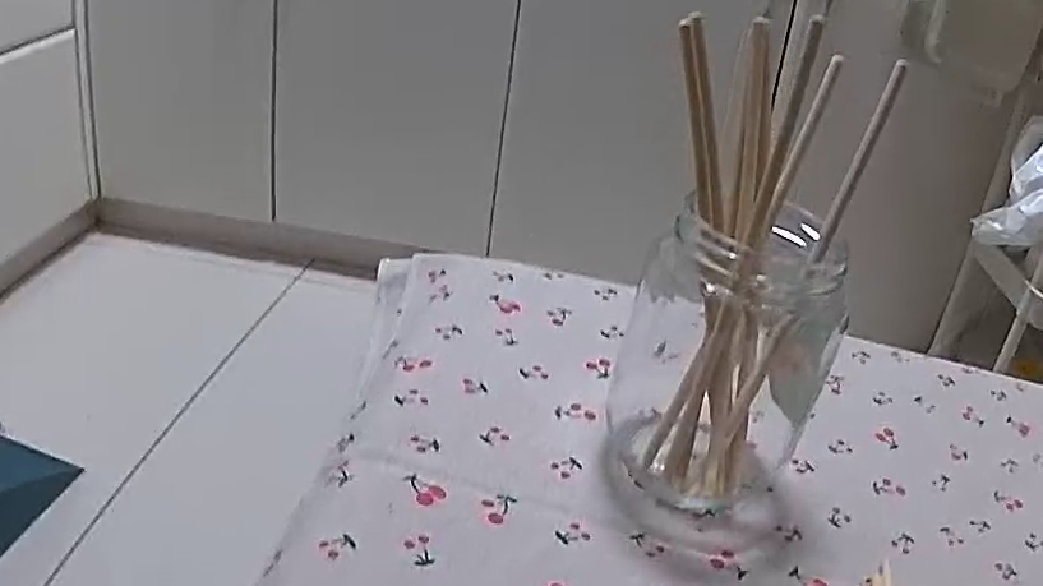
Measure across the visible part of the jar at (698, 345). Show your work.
Actual span: about 8.1 cm
Endpoints: (629, 322), (823, 387)
Span in the image = sqrt((823 - 629)^2 + (387 - 322)^2) = 205 px
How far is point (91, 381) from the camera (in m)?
1.023
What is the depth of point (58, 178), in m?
1.199
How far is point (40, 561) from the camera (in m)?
0.762
